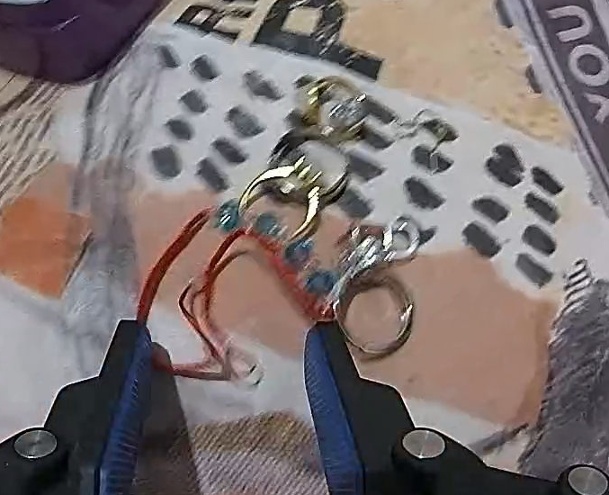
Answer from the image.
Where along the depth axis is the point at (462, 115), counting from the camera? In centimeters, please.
15.9 cm.
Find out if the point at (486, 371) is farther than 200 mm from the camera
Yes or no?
No.
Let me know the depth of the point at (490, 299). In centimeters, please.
13.5 cm.
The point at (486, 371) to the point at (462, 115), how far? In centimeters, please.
7.6 cm.
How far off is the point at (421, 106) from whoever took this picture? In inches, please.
6.3 in.
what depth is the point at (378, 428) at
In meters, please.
0.088 m.
